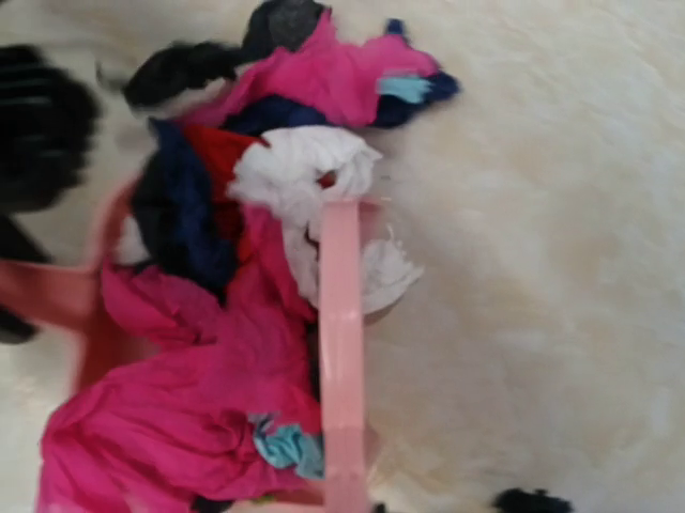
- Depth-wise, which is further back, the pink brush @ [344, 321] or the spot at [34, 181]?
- The pink brush @ [344, 321] is further.
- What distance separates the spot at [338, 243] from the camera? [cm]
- Depth: 14.1 centimetres.
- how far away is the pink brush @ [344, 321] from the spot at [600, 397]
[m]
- Close to 0.189 metres.
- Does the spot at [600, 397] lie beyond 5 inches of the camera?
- yes
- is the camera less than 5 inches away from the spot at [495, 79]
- no
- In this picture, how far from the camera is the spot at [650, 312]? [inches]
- Somewhere near 10.5 inches.
